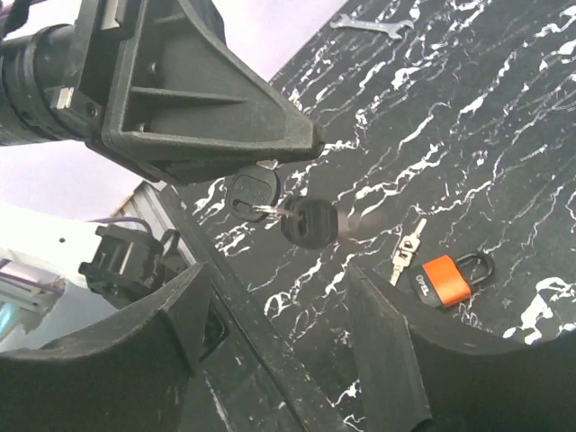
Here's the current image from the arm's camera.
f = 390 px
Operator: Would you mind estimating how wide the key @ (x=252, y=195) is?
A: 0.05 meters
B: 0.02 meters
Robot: B
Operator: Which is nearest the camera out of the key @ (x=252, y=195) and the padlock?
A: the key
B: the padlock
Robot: A
